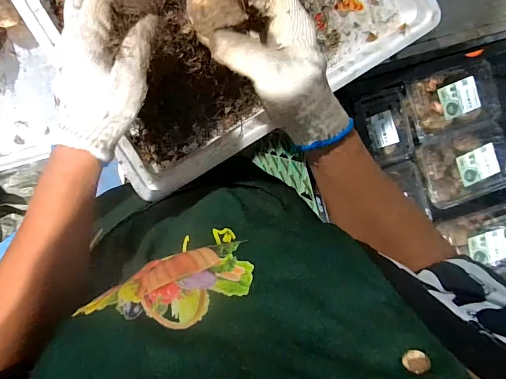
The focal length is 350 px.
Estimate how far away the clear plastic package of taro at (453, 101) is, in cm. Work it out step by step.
Edge pixels: (409, 113), (496, 86)
True size ≈ 17.8 cm
Size in the image = √((496 - 409)² + (113 - 86)²) = 91 px
Depth = focal length × true size / size in the image = 350 × 17.8 / 91 = 68.5 cm
